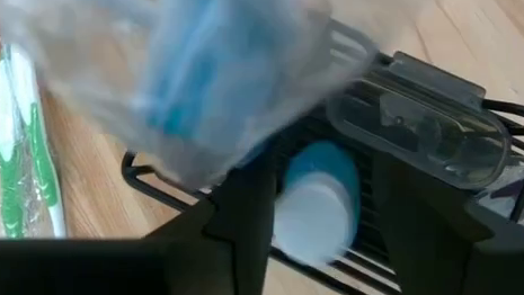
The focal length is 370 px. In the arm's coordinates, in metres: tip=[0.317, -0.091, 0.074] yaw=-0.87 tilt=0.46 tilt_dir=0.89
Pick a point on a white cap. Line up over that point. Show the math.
White cap: at (316, 215)
Going straight down, the gripper lands at: (325, 165)
Gap right in the picture: about -0.003 m
Gap up in the picture: about -0.009 m
Picture right, in the arm's axes = (cos(yaw), sin(yaw)) = (cos(-0.87), sin(-0.87)) = (0.645, -0.764)
Picture up, in the arm's axes = (-sin(yaw), cos(yaw)) = (0.764, 0.645)
Move = gap right * picture right + gap up * picture up = -0.003 * (0.645, -0.764) + (-0.009) * (0.764, 0.645) = (-0.009, -0.004) m
New position = tip + move = (0.317, -0.091) + (-0.009, -0.004) = (0.308, -0.095) m
Length of the move = sqrt((-0.009)^2 + (-0.004)^2) = 0.010 m
Already lined up (within 0.02 m)? 0.010 < 0.02, so yes
